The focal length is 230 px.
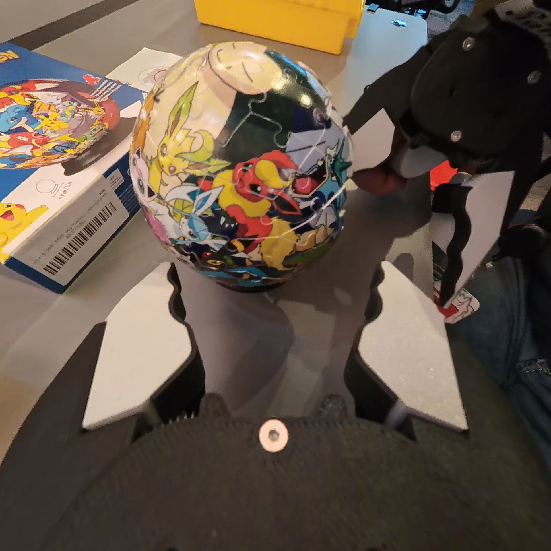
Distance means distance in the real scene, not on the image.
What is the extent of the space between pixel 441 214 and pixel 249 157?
17.9cm

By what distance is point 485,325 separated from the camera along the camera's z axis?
24.3cm

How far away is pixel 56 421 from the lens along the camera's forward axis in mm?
55

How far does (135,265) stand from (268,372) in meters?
0.137

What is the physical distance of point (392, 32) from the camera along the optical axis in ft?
1.606

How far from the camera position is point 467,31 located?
118 mm

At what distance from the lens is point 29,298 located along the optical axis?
0.170 meters

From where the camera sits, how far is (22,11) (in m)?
0.382

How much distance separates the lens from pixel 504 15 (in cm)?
10.5

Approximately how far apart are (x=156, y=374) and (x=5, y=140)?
9.38 inches

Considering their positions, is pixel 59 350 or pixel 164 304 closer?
pixel 164 304

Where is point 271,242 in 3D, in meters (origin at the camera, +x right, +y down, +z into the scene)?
(-0.002, -0.014, 0.100)

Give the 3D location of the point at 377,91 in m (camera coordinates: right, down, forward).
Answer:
(0.059, -0.106, 0.134)

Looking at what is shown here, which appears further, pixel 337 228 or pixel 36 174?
pixel 36 174

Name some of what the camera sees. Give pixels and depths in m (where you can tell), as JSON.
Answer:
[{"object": "white sheet", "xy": [140, 68], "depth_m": 0.332}, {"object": "small black stand", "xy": [247, 289]}, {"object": "yellow box", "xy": [277, 21], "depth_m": 0.392}, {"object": "puzzle ball", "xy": [241, 167], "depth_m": 0.085}, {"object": "blue puzzle box", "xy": [59, 167], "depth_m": 0.168}, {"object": "grey table", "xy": [238, 343], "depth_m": 0.170}]

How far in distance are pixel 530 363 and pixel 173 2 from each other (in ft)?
2.643

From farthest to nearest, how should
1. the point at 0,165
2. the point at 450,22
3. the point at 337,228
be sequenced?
the point at 450,22, the point at 0,165, the point at 337,228

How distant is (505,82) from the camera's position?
12.3 cm
